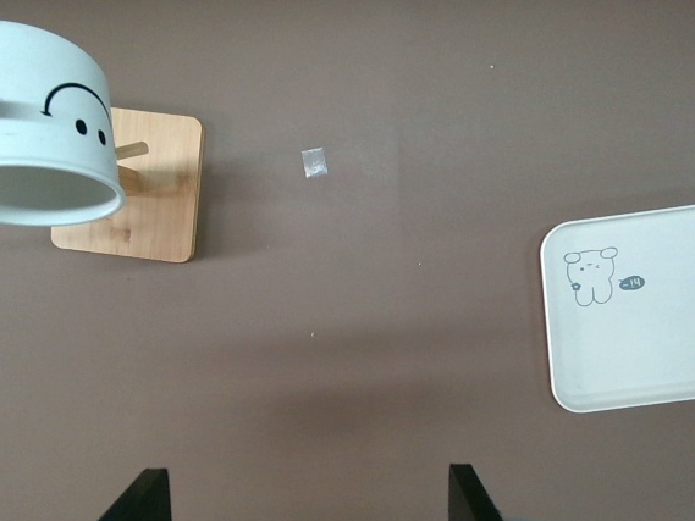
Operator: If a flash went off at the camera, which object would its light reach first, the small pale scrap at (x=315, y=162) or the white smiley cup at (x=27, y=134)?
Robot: The white smiley cup
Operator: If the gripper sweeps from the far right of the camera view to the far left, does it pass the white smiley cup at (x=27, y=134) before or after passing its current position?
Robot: After
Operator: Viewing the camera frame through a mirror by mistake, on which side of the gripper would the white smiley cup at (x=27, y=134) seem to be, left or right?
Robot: Right
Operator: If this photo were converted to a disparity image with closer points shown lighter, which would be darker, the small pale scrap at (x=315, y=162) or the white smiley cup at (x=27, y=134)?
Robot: The small pale scrap
